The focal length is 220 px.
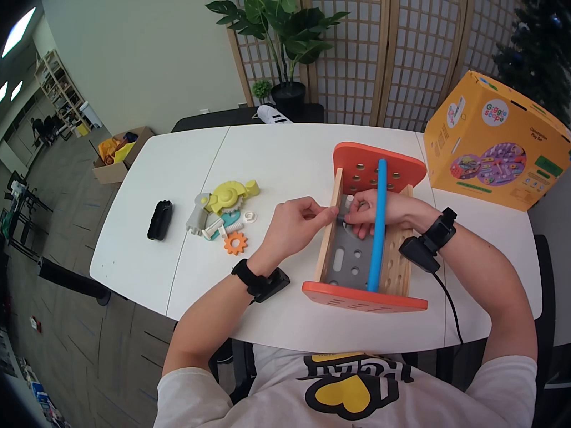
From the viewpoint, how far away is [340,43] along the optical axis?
82.2 cm

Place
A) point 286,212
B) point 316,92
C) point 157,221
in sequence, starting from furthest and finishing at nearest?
point 316,92
point 157,221
point 286,212

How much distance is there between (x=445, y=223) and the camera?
25.5cm

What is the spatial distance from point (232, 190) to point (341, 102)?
99.0 centimetres

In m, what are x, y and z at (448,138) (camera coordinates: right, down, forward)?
(0.363, -0.169, 0.371)

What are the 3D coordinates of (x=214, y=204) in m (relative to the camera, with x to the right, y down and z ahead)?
(-0.167, -0.021, 0.496)

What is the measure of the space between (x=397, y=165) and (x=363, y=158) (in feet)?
0.209

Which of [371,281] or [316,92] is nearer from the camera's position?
[371,281]

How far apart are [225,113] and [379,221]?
1440 mm

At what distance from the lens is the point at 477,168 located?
35.6 centimetres

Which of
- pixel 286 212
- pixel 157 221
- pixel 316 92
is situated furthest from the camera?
pixel 316 92

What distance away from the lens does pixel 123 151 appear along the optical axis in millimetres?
1428

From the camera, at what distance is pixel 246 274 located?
1.037 ft

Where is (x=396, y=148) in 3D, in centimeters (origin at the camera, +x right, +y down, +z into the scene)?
(31.9, -19.0, 55.5)

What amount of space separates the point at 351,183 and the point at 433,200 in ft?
0.782

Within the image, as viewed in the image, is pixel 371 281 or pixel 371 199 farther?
pixel 371 199

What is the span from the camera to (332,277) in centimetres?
38.8

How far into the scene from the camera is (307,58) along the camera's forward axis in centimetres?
87.8

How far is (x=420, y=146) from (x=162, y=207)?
76.9 cm

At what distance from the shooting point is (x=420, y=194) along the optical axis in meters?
0.476

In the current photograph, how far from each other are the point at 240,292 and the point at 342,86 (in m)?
1.169

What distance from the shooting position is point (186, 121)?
1.340 metres
